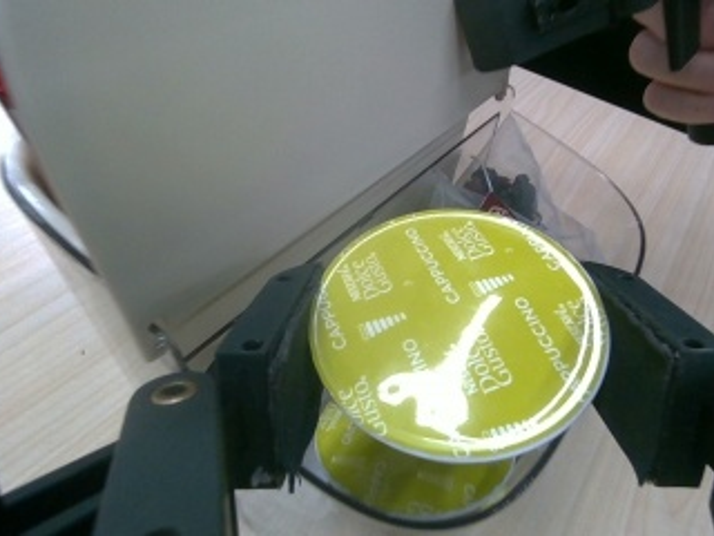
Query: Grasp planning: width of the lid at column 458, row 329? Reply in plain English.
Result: The width of the lid at column 458, row 329 is 48 mm.
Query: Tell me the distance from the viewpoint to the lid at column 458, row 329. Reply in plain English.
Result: The lid at column 458, row 329 lies at roughly 80 mm from the camera.
